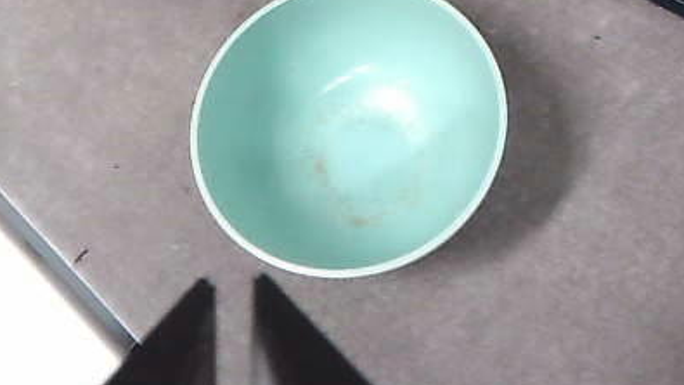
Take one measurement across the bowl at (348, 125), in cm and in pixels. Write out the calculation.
Real size ~ 12.1 cm
Edges: (191, 127), (506, 127)
Apparent size = 506 - 191 = 315 px
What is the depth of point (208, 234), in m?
0.356
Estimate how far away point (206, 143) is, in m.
0.317
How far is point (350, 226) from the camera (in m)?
0.327
